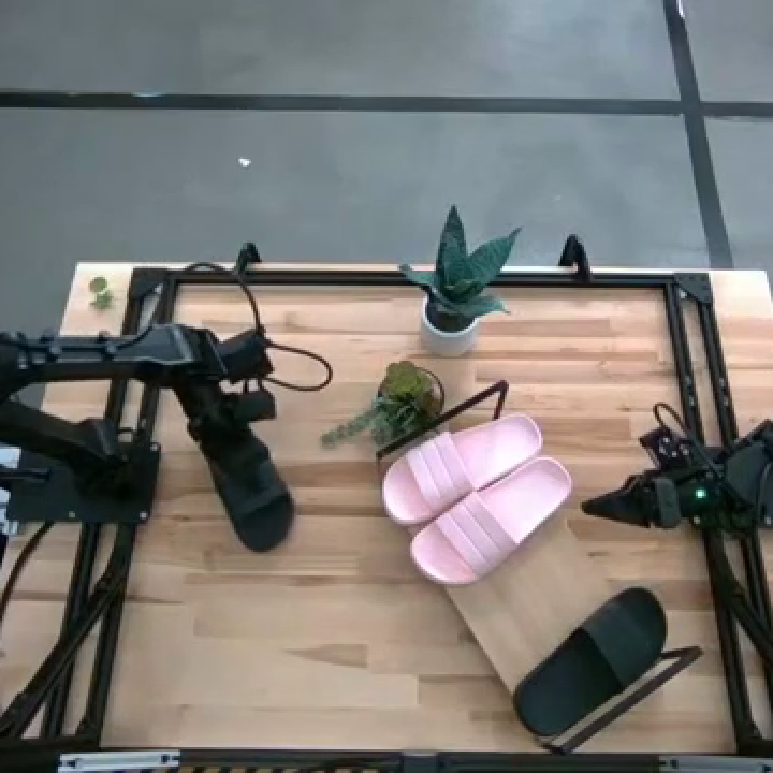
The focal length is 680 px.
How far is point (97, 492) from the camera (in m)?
0.946
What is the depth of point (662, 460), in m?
0.815
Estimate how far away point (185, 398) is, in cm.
89.6
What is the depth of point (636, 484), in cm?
80.0
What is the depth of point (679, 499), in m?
0.744
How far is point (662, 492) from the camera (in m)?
0.746
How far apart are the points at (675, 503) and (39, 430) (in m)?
0.733
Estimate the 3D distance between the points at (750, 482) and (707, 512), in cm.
9.0
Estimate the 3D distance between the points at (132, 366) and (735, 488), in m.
0.691
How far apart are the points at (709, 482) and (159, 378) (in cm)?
66.3
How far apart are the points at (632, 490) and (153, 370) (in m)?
0.581
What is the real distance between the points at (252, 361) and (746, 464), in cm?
60.6
